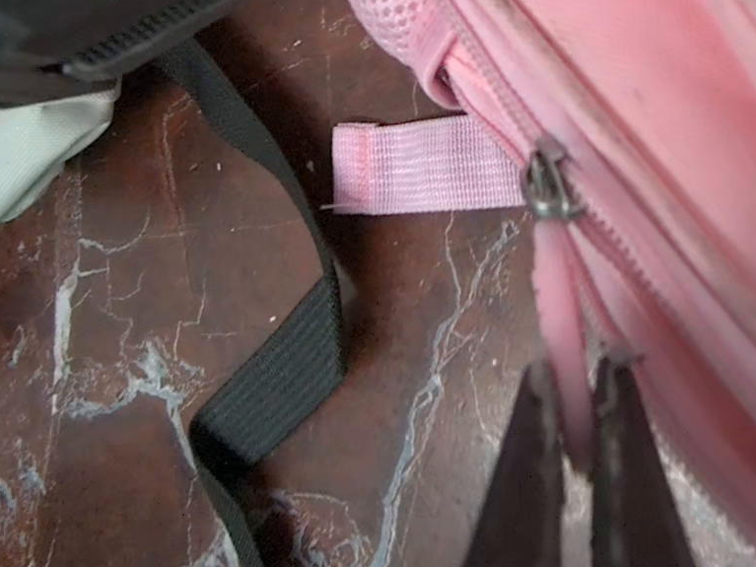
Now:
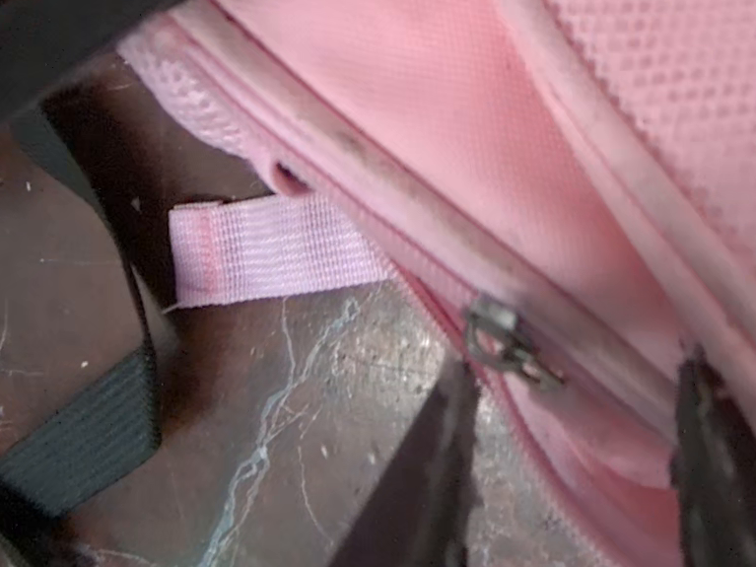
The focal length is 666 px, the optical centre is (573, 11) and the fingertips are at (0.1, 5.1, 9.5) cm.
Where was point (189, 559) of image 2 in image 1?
[376, 493]
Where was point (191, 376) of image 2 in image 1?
[368, 316]
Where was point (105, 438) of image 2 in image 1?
[297, 372]
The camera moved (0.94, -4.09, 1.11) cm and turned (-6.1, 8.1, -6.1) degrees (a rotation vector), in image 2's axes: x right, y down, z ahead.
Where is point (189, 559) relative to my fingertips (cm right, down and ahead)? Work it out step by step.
Match in image 1: (376, 493)
Lens distortion: small
Without the rotation = (376, 493) rotated by (6.1, -8.1, 6.1) degrees = (239, 388)
Parallax in y = 388 - 559 = -171 px
Pixels from centre = 388 - 11 = 377 px
Depth = (focal length * move down - pixels from centre * move ahead) / parallax = (666 * (-4.09) - 377 * 1.11) / (-171) = (-2723.94 - 418.47) / (-171) = -3142.41 / (-171) = 18.4 cm
Right of the camera ~ -10.6 cm
Down from the camera ~ 14.2 cm
From the fingertips = (right, down, depth) - fingertips = (-10.6, 14.2, 18.4) - (0.1, 5.1, 9.5) = (-10.7, 9.1, 8.9) cm
Between the fingers? no
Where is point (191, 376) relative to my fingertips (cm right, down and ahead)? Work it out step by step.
Match in image 1: (368, 316)
Lens distortion: small
Without the rotation = (368, 316) rotated by (6.1, -8.1, 6.1) degrees = (242, 220)
Parallax in y = 220 - 376 = -156 px
Pixels from centre = 220 - 11 = 209 px
Depth = (focal length * move down - pixels from centre * move ahead) / parallax = (666 * (-4.09) - 209 * 1.11) / (-156) = (-2723.94 - 231.99) / (-156) = -2955.93 / (-156) = 18.9 cm
Right of the camera ~ -10.8 cm
Down from the camera ~ 9.7 cm
From the fingertips = (right, down, depth) - fingertips = (-10.8, 9.7, 18.9) - (0.1, 5.1, 9.5) = (-10.9, 4.6, 9.4) cm
Between the fingers? no
